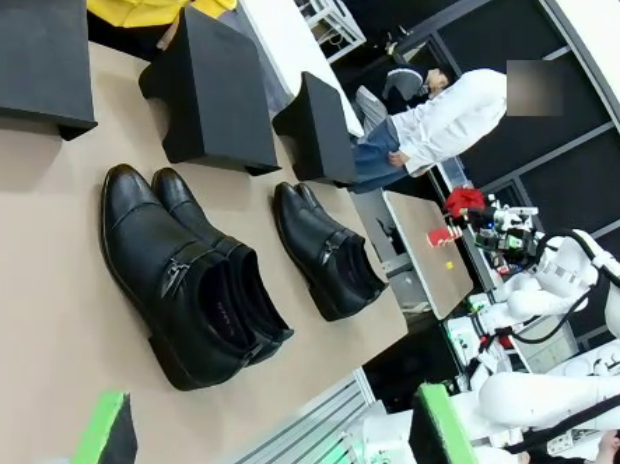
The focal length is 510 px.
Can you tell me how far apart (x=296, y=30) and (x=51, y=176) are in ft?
4.543

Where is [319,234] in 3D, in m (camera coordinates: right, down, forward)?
(0.017, 0.003, 0.887)

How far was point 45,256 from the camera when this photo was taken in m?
0.447

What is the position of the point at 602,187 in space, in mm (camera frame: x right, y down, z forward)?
(2388, -384, 3671)

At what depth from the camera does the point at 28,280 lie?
41.8 centimetres

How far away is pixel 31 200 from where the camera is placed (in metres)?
0.458

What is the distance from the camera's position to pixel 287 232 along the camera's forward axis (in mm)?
884

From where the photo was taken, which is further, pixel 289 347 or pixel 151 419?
pixel 289 347

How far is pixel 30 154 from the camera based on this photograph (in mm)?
481

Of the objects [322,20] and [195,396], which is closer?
[195,396]

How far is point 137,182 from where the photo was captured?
0.555 m

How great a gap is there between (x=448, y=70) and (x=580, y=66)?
3.759ft

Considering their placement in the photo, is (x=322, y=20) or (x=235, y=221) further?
(x=322, y=20)

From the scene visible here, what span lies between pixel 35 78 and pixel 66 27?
90mm

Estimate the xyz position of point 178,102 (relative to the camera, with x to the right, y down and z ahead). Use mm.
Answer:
(-187, -188, 699)

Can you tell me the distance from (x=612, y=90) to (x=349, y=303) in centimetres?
358.6

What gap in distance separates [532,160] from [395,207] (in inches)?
94.95

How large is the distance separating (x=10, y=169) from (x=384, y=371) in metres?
1.942

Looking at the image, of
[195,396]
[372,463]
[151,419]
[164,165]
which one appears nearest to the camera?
[151,419]

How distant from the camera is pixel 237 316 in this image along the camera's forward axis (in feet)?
1.724

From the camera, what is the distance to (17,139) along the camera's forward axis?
0.474m

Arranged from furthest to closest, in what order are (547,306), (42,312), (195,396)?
(547,306)
(195,396)
(42,312)

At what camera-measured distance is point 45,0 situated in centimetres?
45.2
